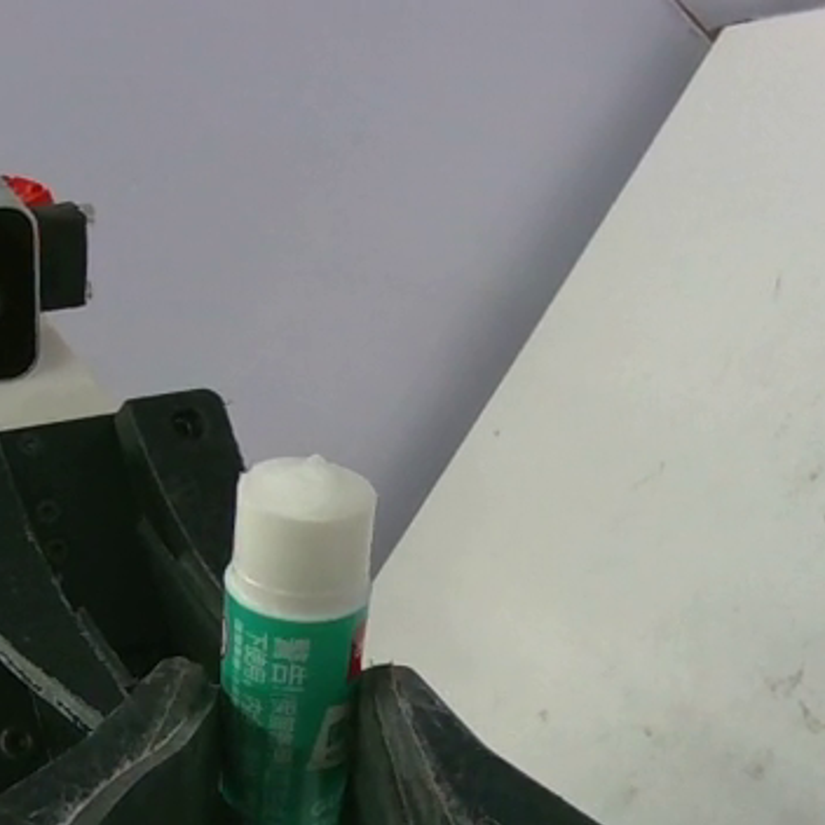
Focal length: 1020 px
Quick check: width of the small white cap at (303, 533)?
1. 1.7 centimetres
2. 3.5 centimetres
1. 1.7 centimetres
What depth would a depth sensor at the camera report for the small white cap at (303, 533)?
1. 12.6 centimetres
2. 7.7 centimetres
1. 12.6 centimetres
